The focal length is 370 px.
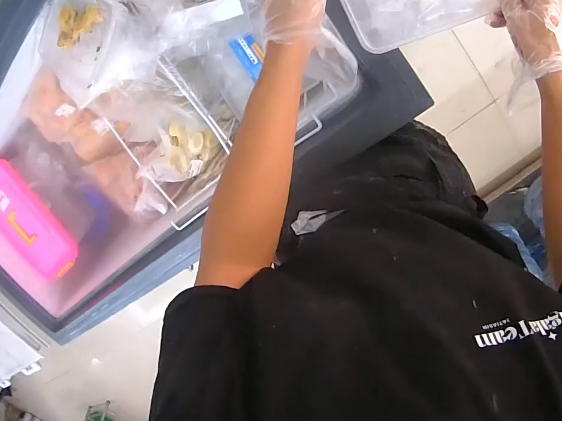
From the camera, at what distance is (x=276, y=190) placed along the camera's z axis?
368mm

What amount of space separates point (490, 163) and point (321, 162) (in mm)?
1257

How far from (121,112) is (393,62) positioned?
0.529m

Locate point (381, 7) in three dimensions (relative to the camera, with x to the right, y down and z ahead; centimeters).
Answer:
(10.5, -22.1, 35.0)

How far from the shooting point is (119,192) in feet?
3.189

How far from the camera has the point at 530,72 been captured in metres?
0.300

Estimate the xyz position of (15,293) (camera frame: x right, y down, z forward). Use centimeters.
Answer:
(-99.0, 34.3, 109.3)

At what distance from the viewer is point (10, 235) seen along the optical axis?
1.069m

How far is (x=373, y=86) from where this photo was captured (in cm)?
54.1

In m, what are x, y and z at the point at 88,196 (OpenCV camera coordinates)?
(-0.677, -0.028, 1.176)

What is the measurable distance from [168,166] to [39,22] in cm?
42.0

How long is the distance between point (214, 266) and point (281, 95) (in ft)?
0.569

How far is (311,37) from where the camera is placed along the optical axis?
299mm

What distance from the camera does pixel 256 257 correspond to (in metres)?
0.372

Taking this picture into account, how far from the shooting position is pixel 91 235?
1273mm

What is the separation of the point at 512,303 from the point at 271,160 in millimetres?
242

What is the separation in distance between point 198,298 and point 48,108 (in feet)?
2.815

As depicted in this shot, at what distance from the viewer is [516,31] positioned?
29.2 cm
